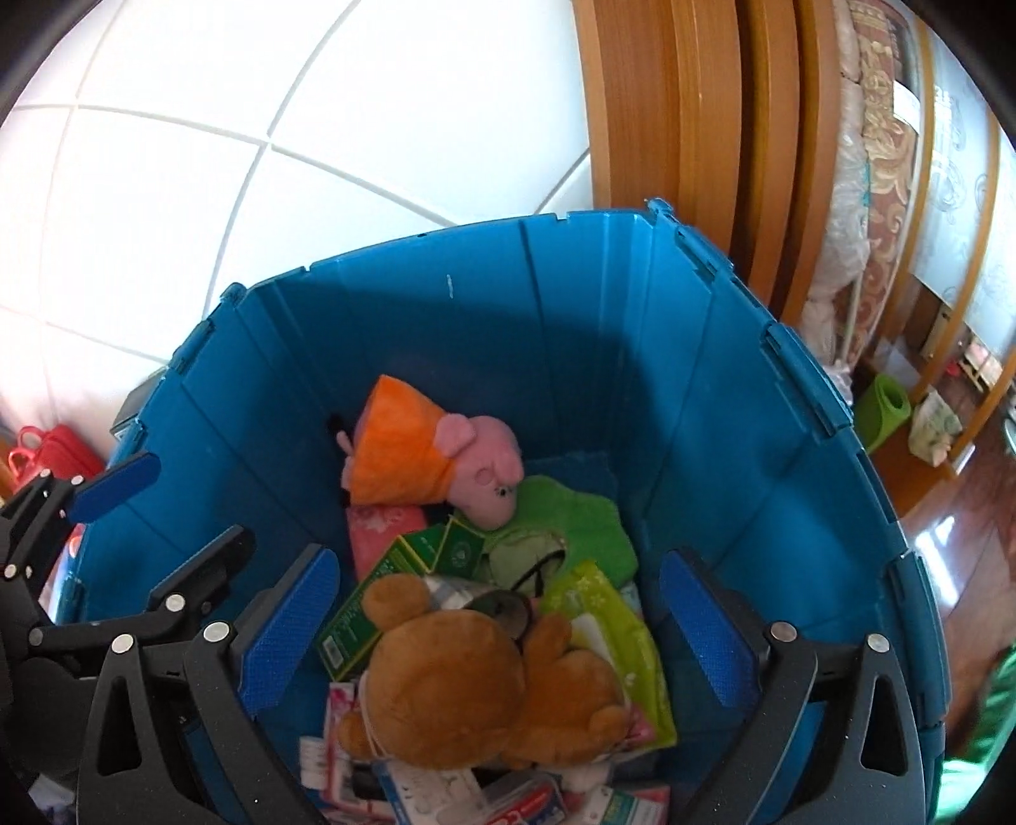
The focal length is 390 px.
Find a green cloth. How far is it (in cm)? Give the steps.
Pixel: (555, 516)
Endpoints: (490, 531), (624, 531)
Apparent size = 624 - 490 = 134 px
True size ≈ 14.1 cm
Depth = focal length * true size / apparent size = 390 * 14.1 / 134 = 41.0 cm
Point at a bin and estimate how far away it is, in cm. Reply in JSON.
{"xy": [640, 376], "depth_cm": 32.7}
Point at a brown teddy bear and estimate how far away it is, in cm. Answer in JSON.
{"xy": [449, 694], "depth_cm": 17.9}
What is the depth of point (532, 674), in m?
0.213
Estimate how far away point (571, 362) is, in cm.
38.1
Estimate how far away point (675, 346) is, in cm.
24.5
